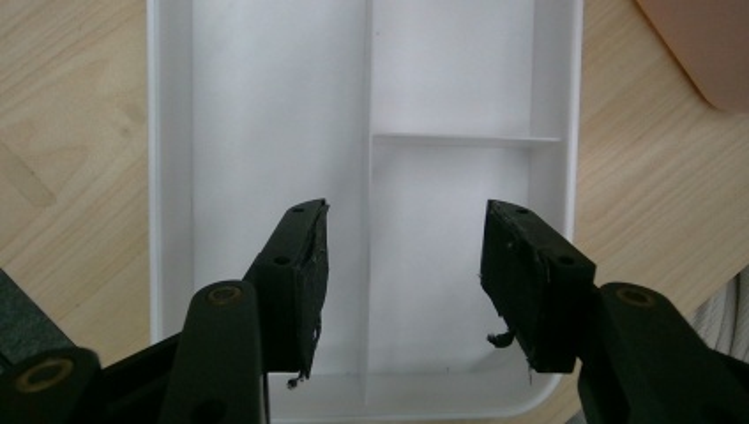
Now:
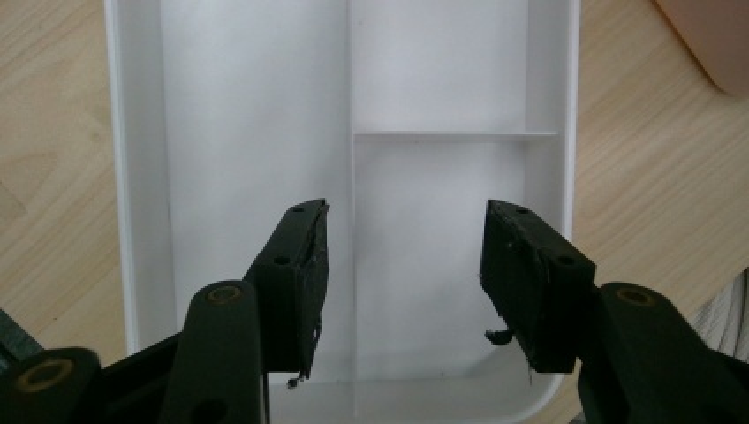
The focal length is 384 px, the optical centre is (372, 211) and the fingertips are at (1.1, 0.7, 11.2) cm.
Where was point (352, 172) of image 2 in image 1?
[369, 171]
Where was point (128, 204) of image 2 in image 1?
[158, 193]
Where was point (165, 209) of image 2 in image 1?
[188, 201]
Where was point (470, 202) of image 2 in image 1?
[476, 203]
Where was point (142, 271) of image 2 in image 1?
[167, 258]
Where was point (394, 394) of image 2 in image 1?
[403, 387]
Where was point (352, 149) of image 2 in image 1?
[370, 149]
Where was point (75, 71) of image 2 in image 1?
[109, 71]
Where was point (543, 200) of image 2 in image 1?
[546, 203]
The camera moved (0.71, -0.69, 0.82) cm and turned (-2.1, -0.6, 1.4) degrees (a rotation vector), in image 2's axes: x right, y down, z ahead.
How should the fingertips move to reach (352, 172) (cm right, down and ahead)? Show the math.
Match in image 1: (369, 171)
Lens distortion: small
Without the rotation = (369, 171) rotated by (2.1, 0.6, -1.4) degrees = (372, 157)
Disparity in x = 372 - 352 = 20 px
Pixels from centre = 372 - 372 = 0 px
Depth = (focal length * move right - pixels from centre * move ahead) / disparity = (384 * 0.71 - 0 * 0.82) / 20 = (272.64 - 0) / 20 = 272.64 / 20 = 13.6 cm
Right of the camera = (x - centre x) * depth / focal length = (352 - 372) * 13.6 / 384 = -0.7 cm
Down from the camera = (y - centre y) * depth / focal length = (172 - 211) * 13.6 / 384 = -1.4 cm
From the fingertips = (right, down, depth) - fingertips = (-0.7, -1.4, 13.6) - (1.1, 0.7, 11.2) = (-1.8, -2.1, 2.4) cm
Between the fingers? no
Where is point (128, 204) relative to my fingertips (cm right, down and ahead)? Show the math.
Match in image 1: (158, 193)
Lens distortion: small
Without the rotation = (158, 193) rotated by (2.1, 0.6, -1.4) degrees = (162, 184)
Disparity in x = 162 - 128 = 34 px
Pixels from centre = 162 - 372 = -210 px
Depth = (focal length * move right - pixels from centre * move ahead) / disparity = (384 * 0.71 - (-210) * 0.82) / 34 = (272.64 - (-172.2)) / 34 = 444.84 / 34 = 13.1 cm
Right of the camera = (x - centre x) * depth / focal length = (128 - 372) * 13.1 / 384 = -8.3 cm
Down from the camera = (y - centre y) * depth / focal length = (204 - 211) * 13.1 / 384 = -0.2 cm
From the fingertips = (right, down, depth) - fingertips = (-8.3, -0.2, 13.1) - (1.1, 0.7, 11.2) = (-9.4, -0.9, 1.9) cm
Between the fingers? no
